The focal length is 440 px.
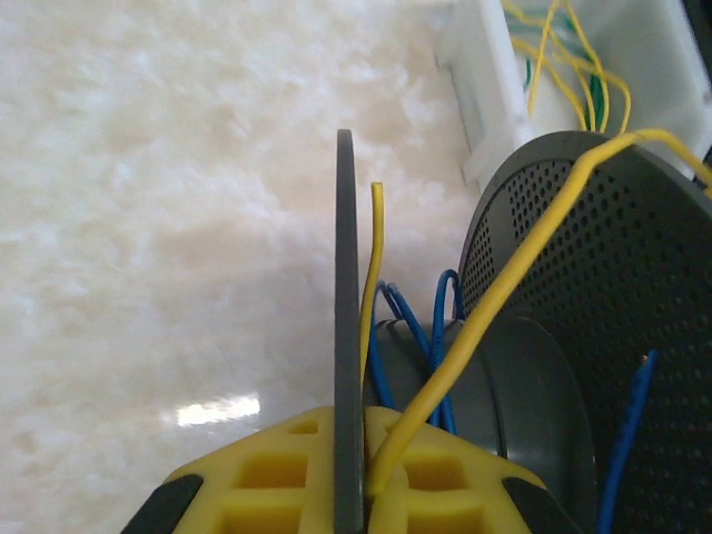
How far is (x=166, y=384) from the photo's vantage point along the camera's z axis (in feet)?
0.85

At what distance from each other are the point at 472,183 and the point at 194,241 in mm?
191

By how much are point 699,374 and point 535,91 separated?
0.28 meters

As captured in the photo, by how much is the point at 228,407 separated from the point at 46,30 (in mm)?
281

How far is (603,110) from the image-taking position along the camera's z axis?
11.86 inches

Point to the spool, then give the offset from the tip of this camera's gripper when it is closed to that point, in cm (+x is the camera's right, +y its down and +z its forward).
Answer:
(623, 278), offset (6.4, -3.2, 0.9)

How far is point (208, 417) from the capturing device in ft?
0.85

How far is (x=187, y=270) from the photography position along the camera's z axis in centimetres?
27.4

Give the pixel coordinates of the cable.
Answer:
(501,290)

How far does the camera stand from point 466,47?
0.28 metres

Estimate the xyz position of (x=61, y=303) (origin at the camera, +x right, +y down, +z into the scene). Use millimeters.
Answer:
(-174, 20, 262)

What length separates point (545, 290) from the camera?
0.14m

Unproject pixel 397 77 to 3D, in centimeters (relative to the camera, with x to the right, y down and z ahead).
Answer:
(3.5, -14.0, 31.5)

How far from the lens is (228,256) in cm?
27.8

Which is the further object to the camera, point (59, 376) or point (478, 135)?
point (478, 135)

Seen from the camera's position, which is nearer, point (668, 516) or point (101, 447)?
point (668, 516)

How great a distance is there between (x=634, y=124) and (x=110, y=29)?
1.184 ft

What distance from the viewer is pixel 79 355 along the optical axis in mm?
258

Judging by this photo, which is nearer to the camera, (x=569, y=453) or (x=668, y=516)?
(x=668, y=516)
